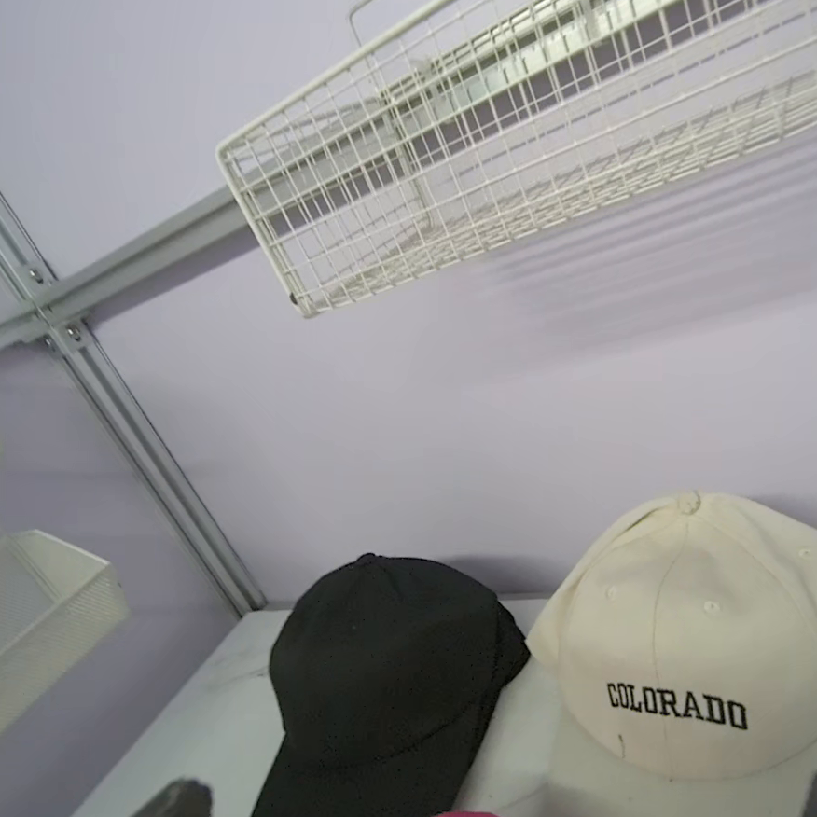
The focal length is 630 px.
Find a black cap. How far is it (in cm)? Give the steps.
Position in the image: (397, 652)
Endpoints: (273, 689), (461, 784)
Apparent size = √((461 − 273)² + (784 − 689)²) = 211 px
Real size ≈ 15.8 cm
Depth = focal length × real size / apparent size = 630 × 15.8 / 211 = 47.2 cm
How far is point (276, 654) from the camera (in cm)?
49.0
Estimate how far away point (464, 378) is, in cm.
52.5
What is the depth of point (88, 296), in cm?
62.3
